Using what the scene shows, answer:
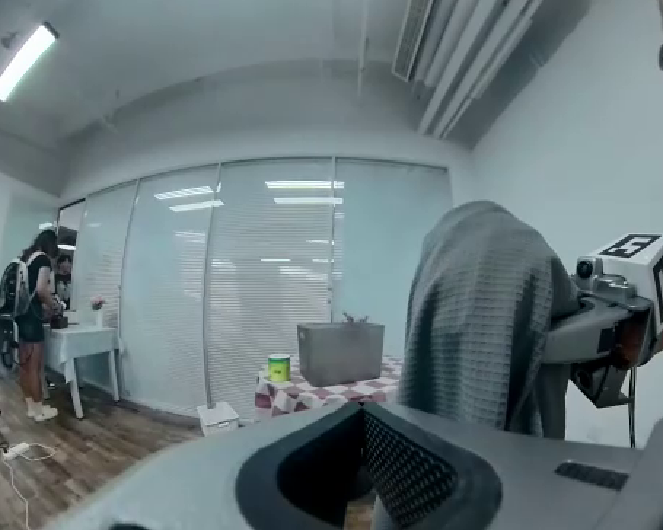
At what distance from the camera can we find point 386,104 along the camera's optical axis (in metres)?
2.04

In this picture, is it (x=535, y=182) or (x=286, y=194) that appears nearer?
(x=535, y=182)

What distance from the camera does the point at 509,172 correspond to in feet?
4.54

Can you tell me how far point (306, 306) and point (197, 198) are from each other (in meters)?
1.49

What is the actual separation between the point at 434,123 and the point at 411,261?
1414 millimetres

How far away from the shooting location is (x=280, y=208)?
1.91 metres

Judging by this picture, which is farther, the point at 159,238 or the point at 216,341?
the point at 159,238

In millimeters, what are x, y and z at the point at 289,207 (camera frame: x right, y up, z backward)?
(-367, 500, -1904)

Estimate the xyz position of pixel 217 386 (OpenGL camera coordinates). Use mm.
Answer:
(-1011, -1015, -1639)

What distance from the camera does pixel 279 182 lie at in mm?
1955

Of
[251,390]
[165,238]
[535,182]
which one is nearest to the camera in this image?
[535,182]

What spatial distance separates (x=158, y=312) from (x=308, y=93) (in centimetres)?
263.2

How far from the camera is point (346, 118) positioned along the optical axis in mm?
2030

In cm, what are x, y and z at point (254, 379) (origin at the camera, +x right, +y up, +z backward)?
(-66.2, -92.8, -164.2)

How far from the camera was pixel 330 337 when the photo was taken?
32.76 inches

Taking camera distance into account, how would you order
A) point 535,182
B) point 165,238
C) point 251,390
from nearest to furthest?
point 535,182 < point 251,390 < point 165,238

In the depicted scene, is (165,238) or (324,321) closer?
(324,321)

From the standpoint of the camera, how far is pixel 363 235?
182.9 centimetres

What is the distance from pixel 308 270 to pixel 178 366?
1.48 metres

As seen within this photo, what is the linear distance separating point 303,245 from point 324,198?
0.45m

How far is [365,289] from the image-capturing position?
5.725ft

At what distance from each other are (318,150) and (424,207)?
1104 mm

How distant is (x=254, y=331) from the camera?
1721 mm
